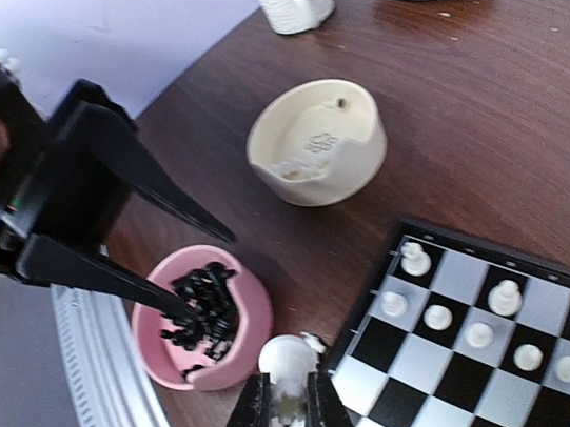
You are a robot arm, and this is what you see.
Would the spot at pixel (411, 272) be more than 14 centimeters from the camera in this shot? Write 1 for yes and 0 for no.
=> 1
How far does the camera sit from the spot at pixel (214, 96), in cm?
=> 49.9 centimeters.
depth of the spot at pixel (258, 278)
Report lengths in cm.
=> 31.3 centimeters.
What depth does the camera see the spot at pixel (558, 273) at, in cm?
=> 18.6 centimeters.
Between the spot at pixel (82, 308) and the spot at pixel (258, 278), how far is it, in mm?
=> 267 millimeters.
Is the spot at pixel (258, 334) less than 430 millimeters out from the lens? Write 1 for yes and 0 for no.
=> 1
